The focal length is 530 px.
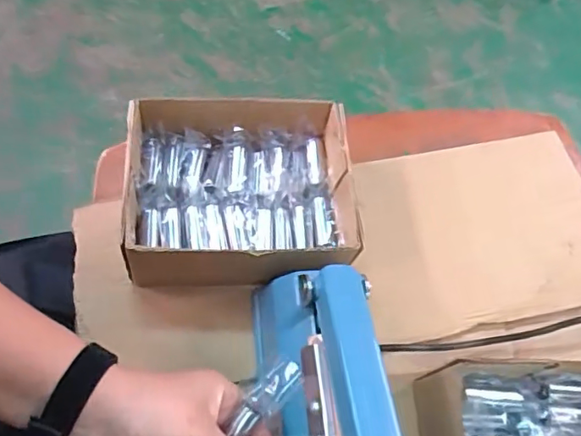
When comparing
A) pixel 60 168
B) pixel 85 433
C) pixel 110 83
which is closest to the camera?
pixel 85 433

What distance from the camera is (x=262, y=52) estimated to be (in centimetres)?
132.1

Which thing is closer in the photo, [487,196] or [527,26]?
[487,196]

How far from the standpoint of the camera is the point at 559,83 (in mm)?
1397

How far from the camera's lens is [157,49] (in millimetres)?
1285

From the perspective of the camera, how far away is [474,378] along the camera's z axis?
1.381ft

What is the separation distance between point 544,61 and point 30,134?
1.275 m

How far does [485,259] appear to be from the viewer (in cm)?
53.2

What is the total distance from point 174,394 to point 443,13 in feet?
4.589

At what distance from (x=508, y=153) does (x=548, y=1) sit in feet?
3.816

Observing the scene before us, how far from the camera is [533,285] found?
1.708 ft

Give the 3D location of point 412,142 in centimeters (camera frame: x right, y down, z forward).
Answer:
(13.0, -8.3, 58.4)

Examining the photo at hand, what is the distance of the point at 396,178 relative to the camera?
1.811 ft

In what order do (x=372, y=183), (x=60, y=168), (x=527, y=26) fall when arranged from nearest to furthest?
(x=372, y=183)
(x=60, y=168)
(x=527, y=26)

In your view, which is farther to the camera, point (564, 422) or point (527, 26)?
point (527, 26)

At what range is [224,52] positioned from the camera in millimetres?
1300

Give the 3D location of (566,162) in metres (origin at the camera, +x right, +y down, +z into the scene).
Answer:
(0.287, -0.060, 0.585)

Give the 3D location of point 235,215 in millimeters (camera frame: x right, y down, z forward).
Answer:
(-49, -3, 461)

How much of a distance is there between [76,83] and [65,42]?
0.656ft

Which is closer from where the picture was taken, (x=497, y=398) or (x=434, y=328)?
(x=497, y=398)

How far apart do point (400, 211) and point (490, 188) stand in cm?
10.2

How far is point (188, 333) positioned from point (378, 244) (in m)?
0.201

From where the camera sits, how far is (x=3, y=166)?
3.550 feet
